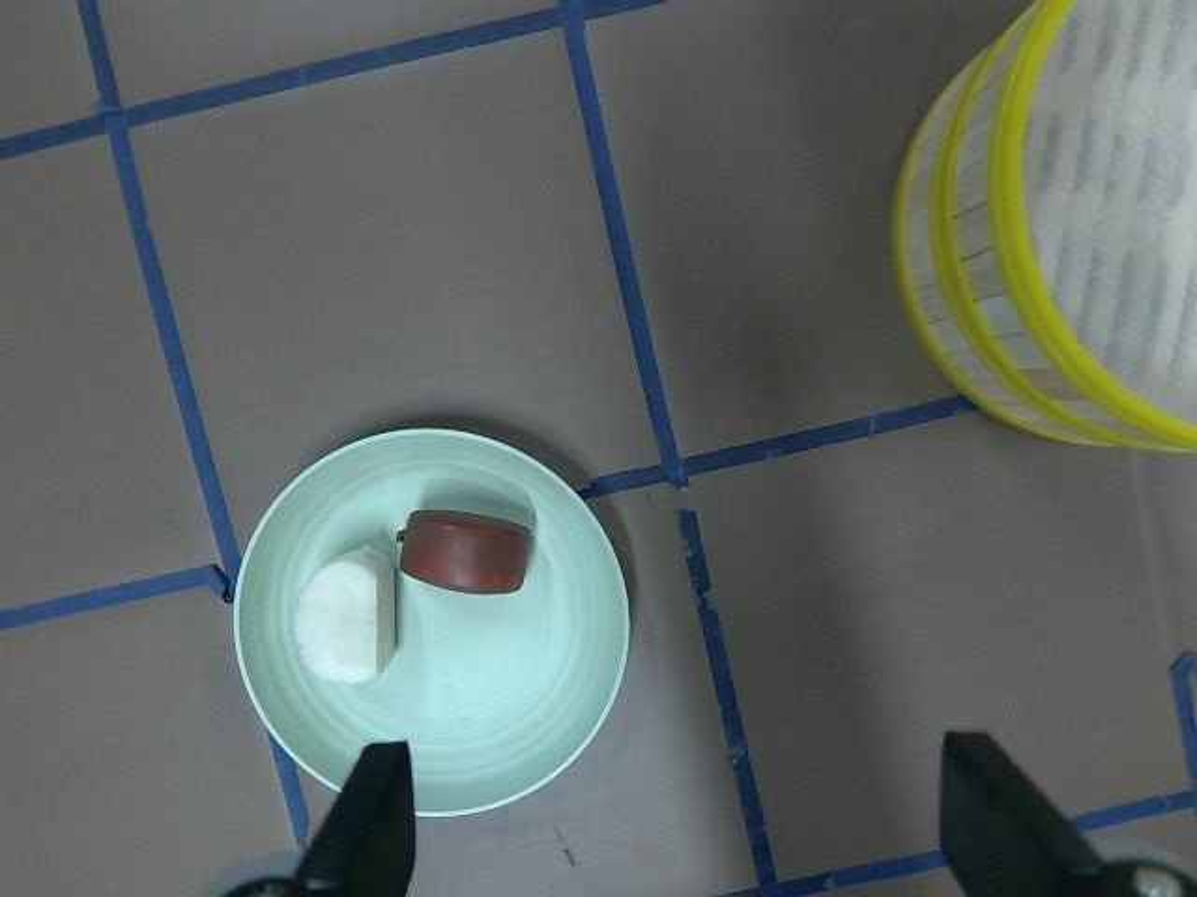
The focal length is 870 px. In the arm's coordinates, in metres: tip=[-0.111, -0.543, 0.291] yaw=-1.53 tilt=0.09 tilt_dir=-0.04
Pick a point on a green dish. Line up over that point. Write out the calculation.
Green dish: at (500, 683)
Spot straight below the gripper: (628, 544)
Offset right in the picture ~ -0.071 m
Offset up in the picture ~ -0.073 m
Picture right, in the arm's axes = (cos(yaw), sin(yaw)) = (cos(-1.53), sin(-1.53)) = (0.041, -0.999)
Picture up, in the arm's axes = (-sin(yaw), cos(yaw)) = (0.999, 0.041)
Move = offset right * picture right + offset up * picture up = -0.071 * (0.041, -0.999) + (-0.073) * (0.999, 0.041) = (-0.076, 0.068) m
Goal = tip + move = (-0.111, -0.543) + (-0.076, 0.068) = (-0.187, -0.475) m
Distance to move = sqrt((-0.076)**2 + 0.068**2) = 0.102 m
Lined up already (within 0.02 m)? 0.102 >= 0.02, so no
